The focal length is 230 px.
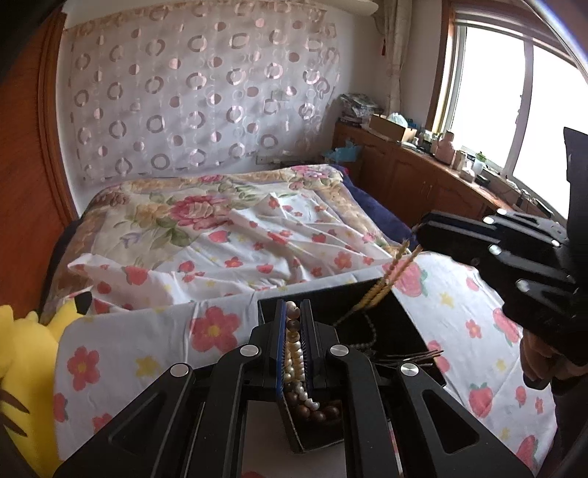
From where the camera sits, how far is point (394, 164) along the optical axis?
1435 millimetres

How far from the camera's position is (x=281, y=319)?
10.2cm

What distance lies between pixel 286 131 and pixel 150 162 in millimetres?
1166

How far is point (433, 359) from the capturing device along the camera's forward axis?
0.146 m

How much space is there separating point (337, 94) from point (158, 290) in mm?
2078

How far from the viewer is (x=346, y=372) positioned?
0.067m

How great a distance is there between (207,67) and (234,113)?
0.460 meters

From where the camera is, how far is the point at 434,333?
229mm

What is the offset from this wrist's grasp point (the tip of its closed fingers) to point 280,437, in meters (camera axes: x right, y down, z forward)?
(-0.011, 0.120, 0.008)

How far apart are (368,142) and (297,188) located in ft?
3.139

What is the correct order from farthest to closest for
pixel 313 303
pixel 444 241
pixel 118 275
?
pixel 118 275 > pixel 313 303 > pixel 444 241

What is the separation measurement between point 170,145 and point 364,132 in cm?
155.8

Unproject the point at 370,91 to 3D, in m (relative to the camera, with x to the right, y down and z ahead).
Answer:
(0.759, -1.563, 1.724)

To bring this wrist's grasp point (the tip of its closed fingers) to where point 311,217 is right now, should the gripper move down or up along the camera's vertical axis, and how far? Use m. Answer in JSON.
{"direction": "up", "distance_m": 0.165}

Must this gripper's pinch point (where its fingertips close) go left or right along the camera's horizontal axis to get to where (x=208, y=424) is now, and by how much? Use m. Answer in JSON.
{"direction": "left", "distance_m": 0.022}

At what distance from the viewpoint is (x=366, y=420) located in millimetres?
46

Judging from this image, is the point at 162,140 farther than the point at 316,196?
Yes

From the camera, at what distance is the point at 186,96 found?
1.242 meters

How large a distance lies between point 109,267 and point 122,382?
0.428 meters

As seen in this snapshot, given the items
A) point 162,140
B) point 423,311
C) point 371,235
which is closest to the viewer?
point 423,311

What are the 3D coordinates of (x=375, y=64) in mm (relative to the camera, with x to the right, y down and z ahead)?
(798, -1809, 1546)

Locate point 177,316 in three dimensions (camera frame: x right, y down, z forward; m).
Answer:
(-0.125, 0.071, 0.214)

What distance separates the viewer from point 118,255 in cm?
57.2

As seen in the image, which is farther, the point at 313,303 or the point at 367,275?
the point at 367,275

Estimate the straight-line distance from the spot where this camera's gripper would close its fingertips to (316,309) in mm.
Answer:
78

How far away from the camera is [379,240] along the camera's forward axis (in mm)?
827

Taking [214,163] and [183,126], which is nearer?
[183,126]
